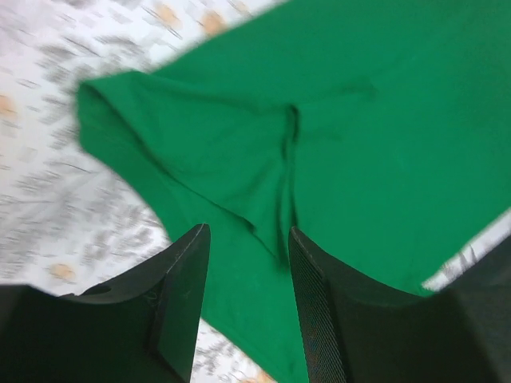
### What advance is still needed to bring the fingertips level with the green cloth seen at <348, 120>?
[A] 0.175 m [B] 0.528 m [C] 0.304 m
[A] 0.175 m

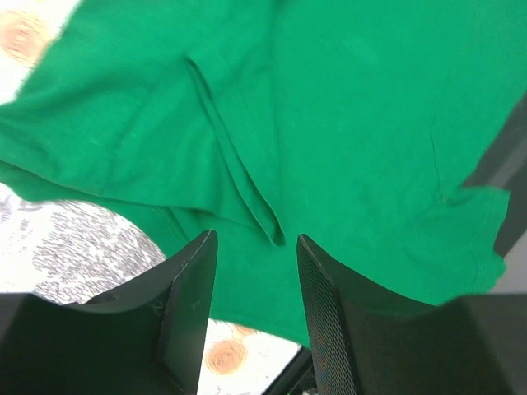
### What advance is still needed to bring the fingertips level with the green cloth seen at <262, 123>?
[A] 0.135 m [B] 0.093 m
[A] 0.135 m

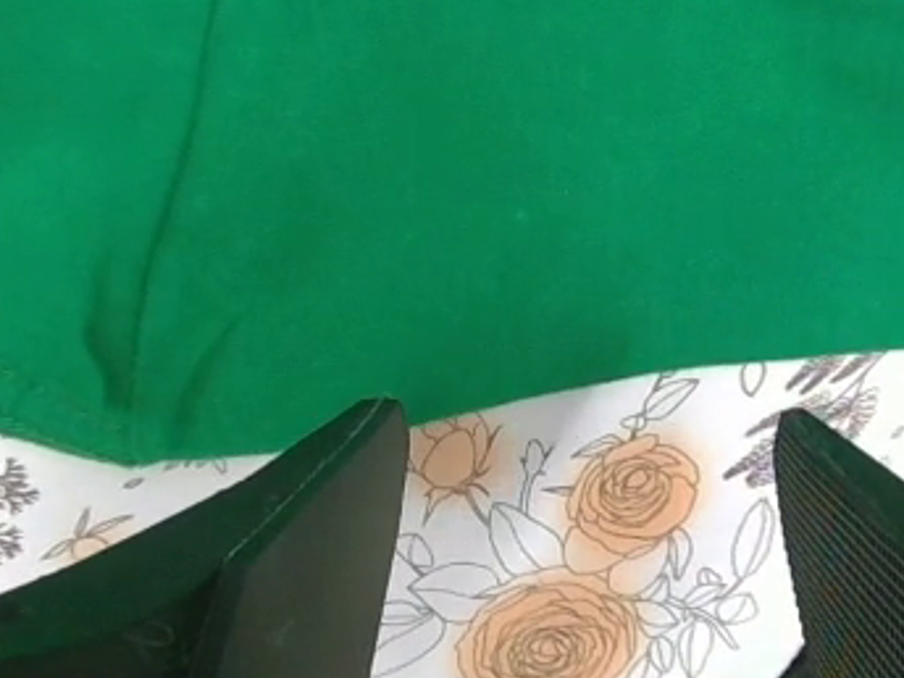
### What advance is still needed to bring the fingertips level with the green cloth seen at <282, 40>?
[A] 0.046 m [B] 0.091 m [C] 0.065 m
[A] 0.046 m

